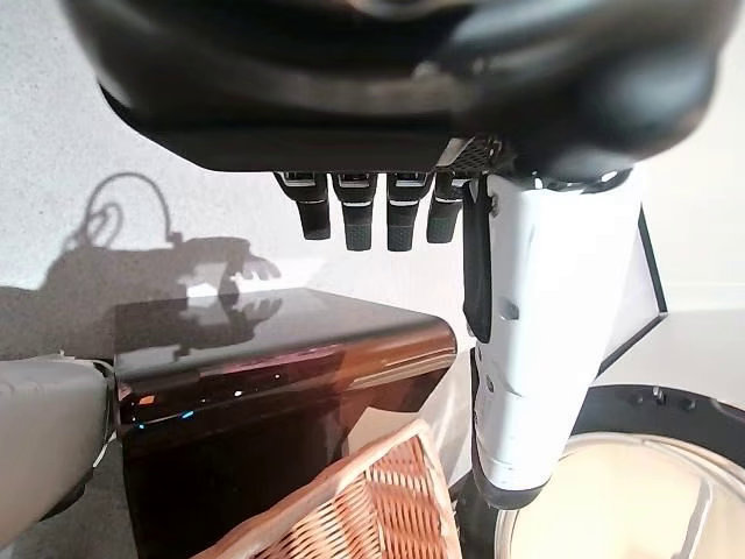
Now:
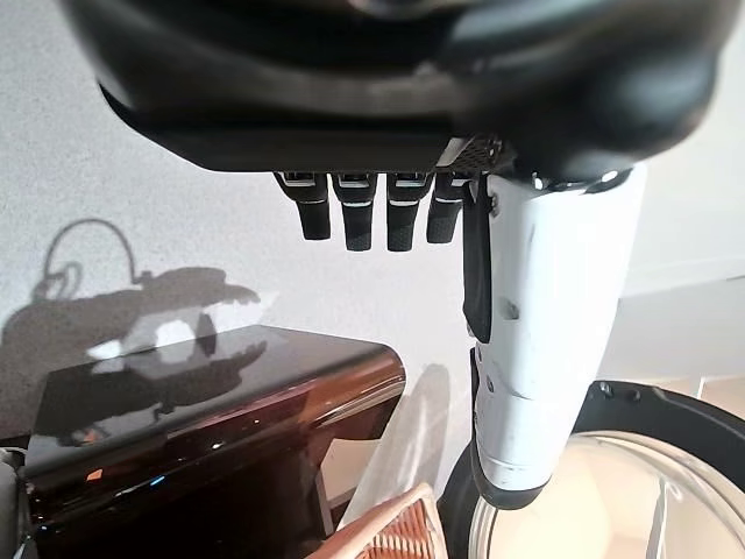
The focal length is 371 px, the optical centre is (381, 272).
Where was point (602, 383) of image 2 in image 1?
[655, 389]
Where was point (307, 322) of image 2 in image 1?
[351, 291]
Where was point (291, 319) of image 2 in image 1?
[336, 287]
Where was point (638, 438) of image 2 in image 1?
[686, 445]
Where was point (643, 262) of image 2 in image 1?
[699, 278]
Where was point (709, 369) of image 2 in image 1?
out of view
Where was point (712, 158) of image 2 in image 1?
out of view
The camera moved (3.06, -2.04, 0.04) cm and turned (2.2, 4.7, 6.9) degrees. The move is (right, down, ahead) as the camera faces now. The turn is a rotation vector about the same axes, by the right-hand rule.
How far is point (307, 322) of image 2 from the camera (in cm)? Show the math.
Match in image 1: (351, 291)
Lens distortion: small
With the camera's turn undone = (351, 291) rotated by (-2.2, -4.7, -6.9) degrees = (323, 311)
Shift in x = 323 − 307 = 16 px
Pixels from centre = 323 − 381 = -58 px
Depth = (focal length × move right − pixels from centre × move ahead) ÷ shift = (371 × 3.06 − (-58) × 0.04) ÷ 16 = (1135.26 − (-2.32)) ÷ 16 = 1137.58 ÷ 16 = 71.1 cm
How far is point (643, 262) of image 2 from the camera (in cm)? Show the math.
Match in image 1: (699, 278)
Lens distortion: small
With the camera's turn undone = (699, 278) rotated by (-2.2, -4.7, -6.9) degrees = (649, 257)
Shift in x = 649 − 643 = 6 px, too small to triangulate
Depth ≈ 148.0 cm
